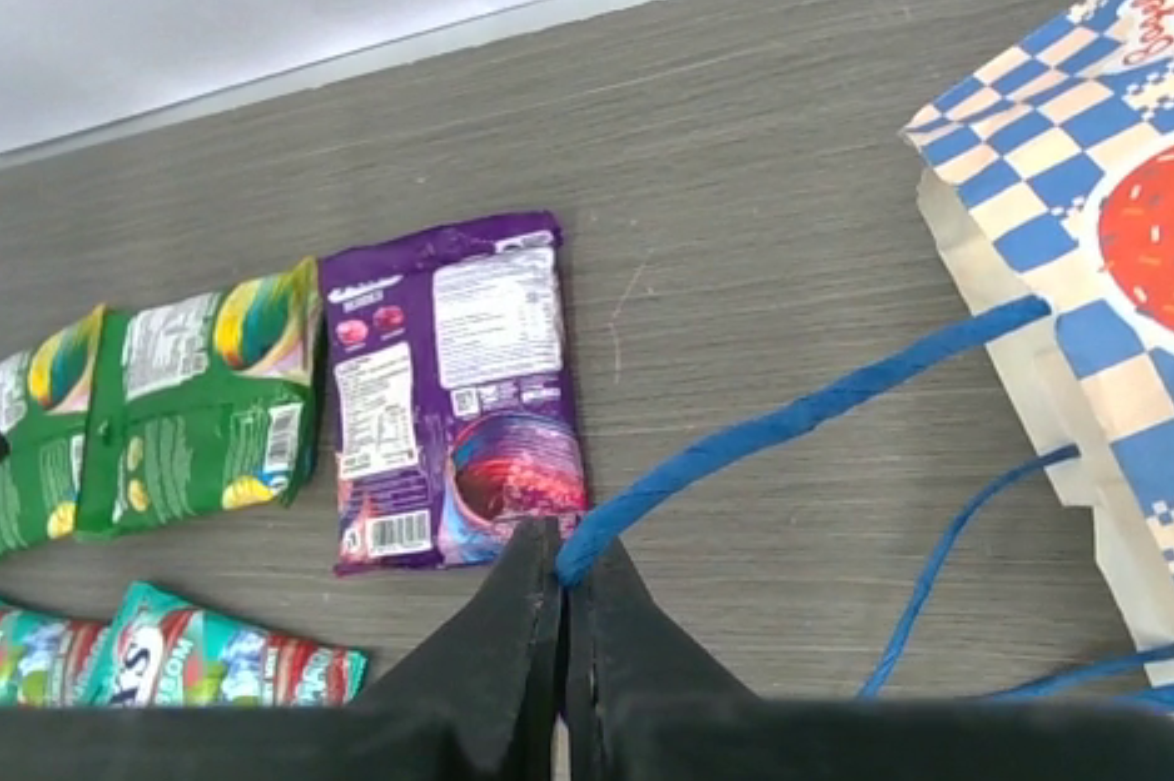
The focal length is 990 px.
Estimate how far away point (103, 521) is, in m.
0.557
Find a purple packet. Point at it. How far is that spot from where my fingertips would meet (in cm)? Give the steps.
Where the fingertips would meet: at (565, 545), depth ~ 14.9 cm
Purple packet: at (456, 446), depth ~ 44.7 cm
Ahead = object depth - fingertip depth = 44.7 - 14.9 = 29.8 cm
Right of the fingertips ~ -5.4 cm
Down from the fingertips ~ -0.9 cm
Straight-line distance = sqrt(ahead**2 + right**2 + down**2) = sqrt(29.8**2 + (-5.4)**2 + (-0.9)**2) = 30.3 cm
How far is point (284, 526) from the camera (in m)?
0.518
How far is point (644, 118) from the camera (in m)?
0.462
